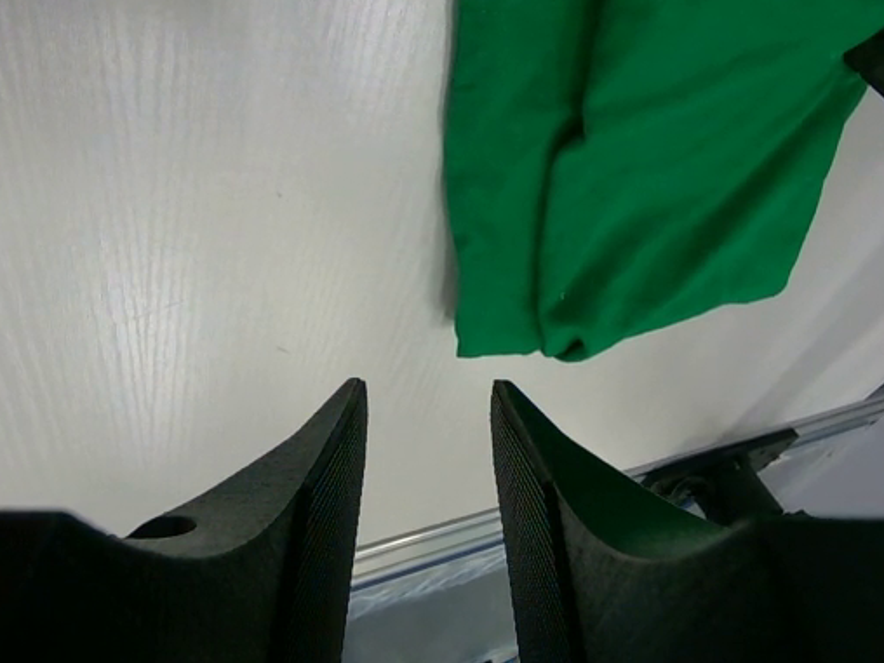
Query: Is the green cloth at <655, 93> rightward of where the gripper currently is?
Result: yes
